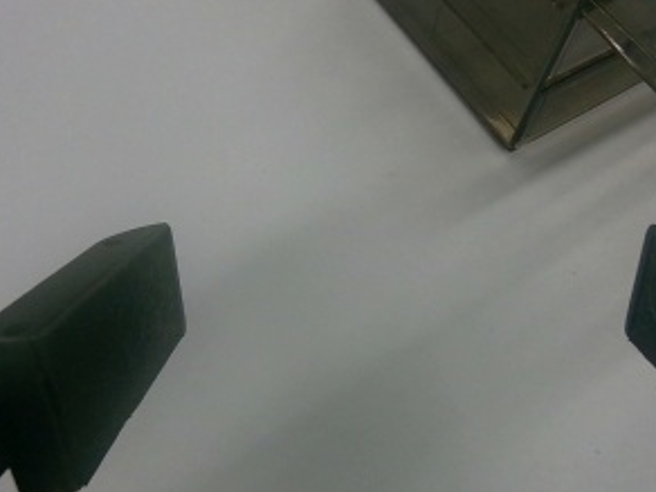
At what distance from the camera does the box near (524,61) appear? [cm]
16.7
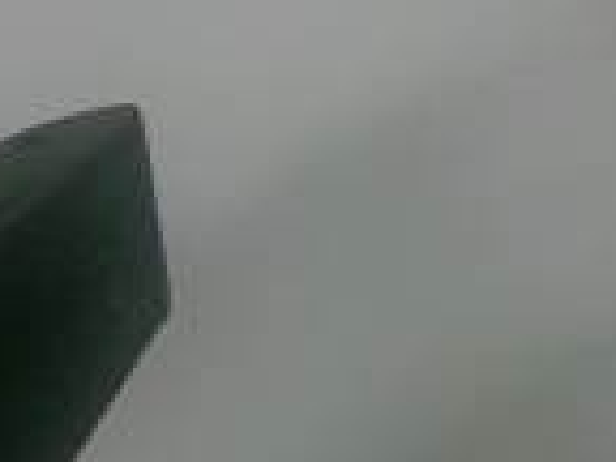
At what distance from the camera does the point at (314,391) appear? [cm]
17.4
